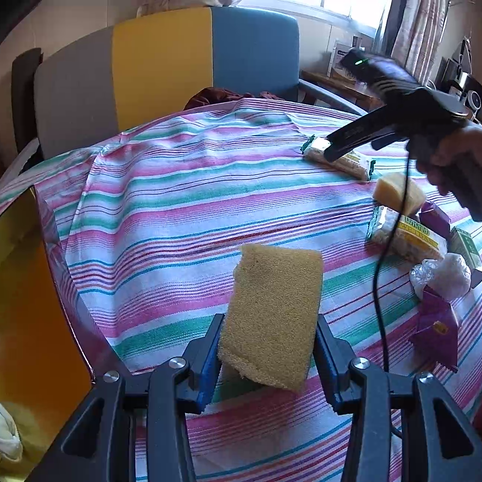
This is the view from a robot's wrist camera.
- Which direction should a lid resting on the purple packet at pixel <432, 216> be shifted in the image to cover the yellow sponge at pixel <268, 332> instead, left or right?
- Left
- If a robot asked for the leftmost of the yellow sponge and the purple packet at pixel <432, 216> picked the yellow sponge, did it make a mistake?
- No
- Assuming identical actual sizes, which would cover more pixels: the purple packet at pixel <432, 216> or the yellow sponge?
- The yellow sponge
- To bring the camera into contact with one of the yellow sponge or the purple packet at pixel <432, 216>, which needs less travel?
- The yellow sponge
